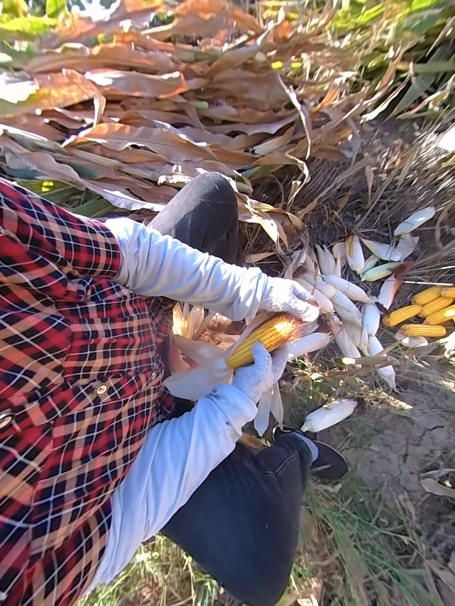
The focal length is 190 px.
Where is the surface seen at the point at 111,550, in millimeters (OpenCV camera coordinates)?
(-130, 279, 217)

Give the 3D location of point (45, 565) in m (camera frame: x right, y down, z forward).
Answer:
(-0.159, 0.229, 0.168)

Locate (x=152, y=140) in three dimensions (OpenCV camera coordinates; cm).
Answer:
(-23.2, -50.7, 59.9)

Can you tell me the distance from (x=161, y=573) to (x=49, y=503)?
60.6 centimetres

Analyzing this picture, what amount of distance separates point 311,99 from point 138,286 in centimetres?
109.4

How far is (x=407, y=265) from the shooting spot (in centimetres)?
82.0

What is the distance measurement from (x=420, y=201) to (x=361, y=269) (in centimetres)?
34.6

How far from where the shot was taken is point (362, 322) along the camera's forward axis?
749 mm

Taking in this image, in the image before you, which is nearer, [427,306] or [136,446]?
[136,446]

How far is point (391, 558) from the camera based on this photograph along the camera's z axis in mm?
574

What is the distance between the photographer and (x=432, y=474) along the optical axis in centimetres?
61.5

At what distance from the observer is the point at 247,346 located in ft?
1.272

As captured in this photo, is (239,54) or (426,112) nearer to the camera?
(239,54)

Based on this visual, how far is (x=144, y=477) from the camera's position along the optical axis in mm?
263

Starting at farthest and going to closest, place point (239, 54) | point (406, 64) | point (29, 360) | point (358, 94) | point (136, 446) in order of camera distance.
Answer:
point (406, 64) → point (358, 94) → point (239, 54) → point (136, 446) → point (29, 360)

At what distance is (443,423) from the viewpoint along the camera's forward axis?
658 millimetres

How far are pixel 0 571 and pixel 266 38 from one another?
1.117m

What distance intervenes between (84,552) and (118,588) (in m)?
0.529

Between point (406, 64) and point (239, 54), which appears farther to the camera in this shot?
point (406, 64)

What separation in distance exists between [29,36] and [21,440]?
1231 millimetres

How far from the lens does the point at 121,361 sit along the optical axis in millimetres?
244

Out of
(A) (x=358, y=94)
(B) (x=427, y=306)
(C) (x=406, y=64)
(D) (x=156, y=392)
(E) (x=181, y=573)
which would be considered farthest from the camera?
(C) (x=406, y=64)

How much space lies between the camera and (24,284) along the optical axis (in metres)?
0.165
